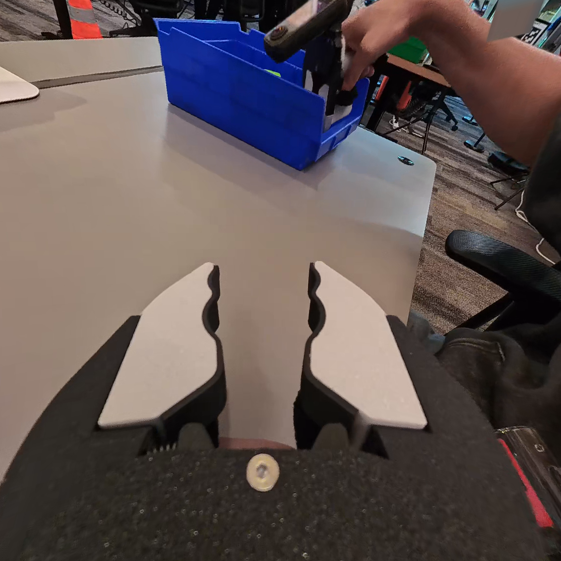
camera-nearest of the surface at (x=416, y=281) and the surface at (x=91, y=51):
surface at (x=91, y=51)
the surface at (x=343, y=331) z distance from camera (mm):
86
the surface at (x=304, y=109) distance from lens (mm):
355
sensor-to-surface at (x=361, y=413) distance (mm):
63
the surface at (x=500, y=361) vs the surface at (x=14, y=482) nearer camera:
surface at (x=14, y=482)
